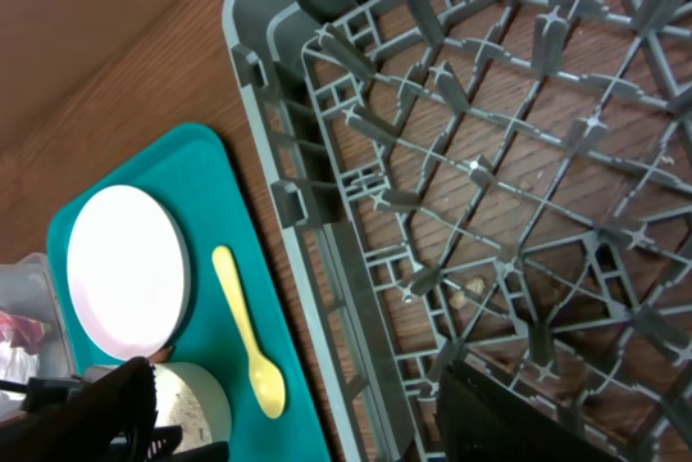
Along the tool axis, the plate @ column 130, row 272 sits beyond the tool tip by thirty-two centimetres.
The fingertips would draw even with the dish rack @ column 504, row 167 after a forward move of twenty centimetres.
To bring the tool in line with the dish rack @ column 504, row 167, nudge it right.
